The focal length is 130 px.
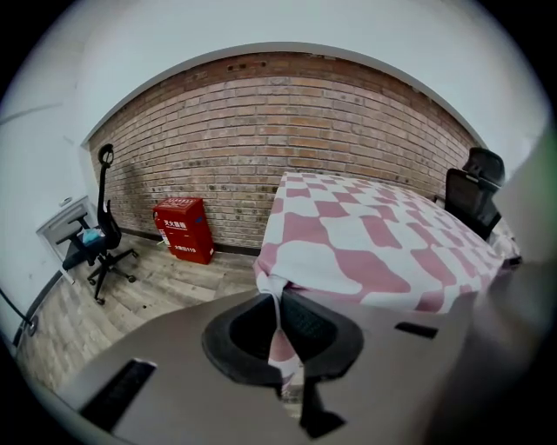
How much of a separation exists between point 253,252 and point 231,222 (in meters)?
0.339

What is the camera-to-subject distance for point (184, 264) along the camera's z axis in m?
1.036

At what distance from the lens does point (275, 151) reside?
0.742 m

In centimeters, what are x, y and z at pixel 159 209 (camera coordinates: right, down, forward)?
(-89.8, -10.7, 80.5)

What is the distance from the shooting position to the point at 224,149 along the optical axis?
75.4cm

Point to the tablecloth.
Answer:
(365,239)

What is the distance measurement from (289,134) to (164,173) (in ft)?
3.376

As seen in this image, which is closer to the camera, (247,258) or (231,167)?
(231,167)

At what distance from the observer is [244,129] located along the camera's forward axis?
2.242 feet

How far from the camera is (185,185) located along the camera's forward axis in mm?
898

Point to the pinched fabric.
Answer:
(283, 343)

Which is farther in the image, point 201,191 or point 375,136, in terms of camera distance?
point 201,191

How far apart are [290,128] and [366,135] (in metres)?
0.474

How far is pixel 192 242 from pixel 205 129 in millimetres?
823

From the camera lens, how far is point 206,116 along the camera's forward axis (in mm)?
642

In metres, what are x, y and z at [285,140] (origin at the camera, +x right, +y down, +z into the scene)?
(0.045, -0.491, 0.704)

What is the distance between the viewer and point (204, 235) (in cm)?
101.2

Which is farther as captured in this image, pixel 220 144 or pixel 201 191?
pixel 201 191

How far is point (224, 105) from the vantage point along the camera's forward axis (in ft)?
1.998
